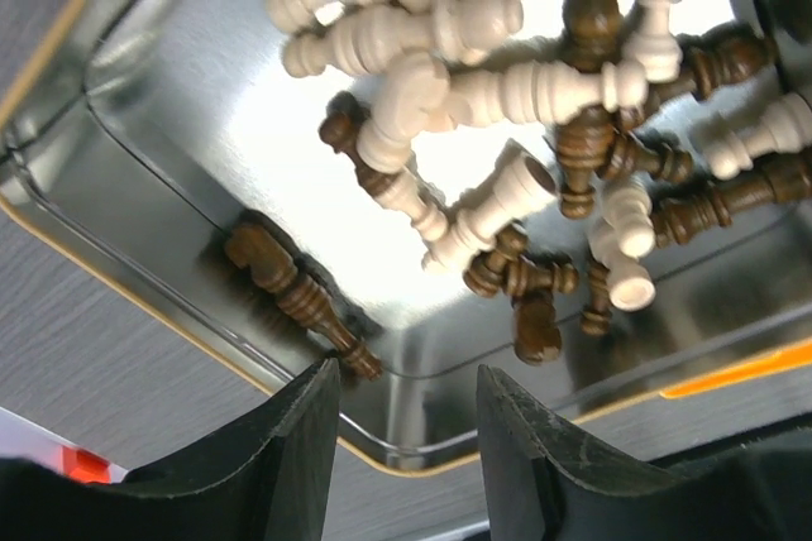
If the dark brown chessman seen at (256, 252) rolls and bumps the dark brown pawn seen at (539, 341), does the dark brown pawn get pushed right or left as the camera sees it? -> right
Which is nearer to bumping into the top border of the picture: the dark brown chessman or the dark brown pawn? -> the dark brown chessman
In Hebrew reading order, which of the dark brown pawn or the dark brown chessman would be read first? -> the dark brown pawn
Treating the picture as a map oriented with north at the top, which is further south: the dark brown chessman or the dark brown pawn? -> the dark brown pawn
